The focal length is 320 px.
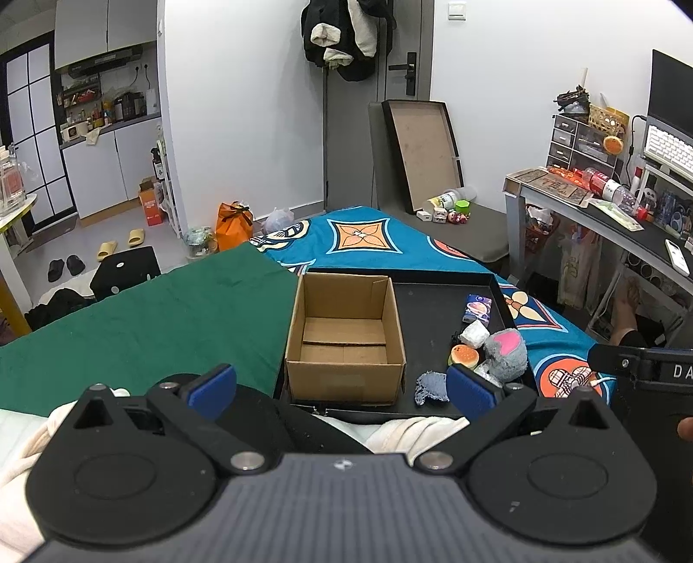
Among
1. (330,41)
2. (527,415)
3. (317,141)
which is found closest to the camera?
(527,415)

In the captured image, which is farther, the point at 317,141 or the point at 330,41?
the point at 317,141

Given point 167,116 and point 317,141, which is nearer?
point 167,116

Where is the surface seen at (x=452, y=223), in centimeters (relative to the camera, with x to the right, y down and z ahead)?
(36.5, -21.8, 100.6)

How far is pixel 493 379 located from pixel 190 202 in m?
1.586

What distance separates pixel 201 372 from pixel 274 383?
132 millimetres

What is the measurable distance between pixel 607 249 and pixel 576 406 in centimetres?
96.8

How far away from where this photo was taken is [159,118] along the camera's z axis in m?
1.997

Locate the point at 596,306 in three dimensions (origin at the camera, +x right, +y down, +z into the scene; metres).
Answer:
(0.782, 0.053, 0.764)

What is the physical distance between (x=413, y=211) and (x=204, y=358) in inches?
32.01

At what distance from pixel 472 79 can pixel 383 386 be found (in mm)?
1157

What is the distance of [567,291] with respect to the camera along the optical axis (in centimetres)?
82.4

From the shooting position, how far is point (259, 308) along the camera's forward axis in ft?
2.063

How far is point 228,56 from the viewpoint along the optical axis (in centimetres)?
120.2

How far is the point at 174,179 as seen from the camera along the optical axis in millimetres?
1449

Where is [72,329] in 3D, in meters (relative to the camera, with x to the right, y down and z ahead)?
(-0.620, 0.092, 0.544)

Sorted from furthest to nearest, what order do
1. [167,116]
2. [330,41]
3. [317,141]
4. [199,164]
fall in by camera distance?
[317,141]
[199,164]
[167,116]
[330,41]

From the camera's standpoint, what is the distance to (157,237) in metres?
1.796

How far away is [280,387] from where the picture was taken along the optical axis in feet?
1.466

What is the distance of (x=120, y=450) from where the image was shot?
0.052 meters

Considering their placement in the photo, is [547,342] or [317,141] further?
[317,141]

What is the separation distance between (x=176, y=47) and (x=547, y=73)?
1.527 m

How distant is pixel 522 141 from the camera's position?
3.031 feet
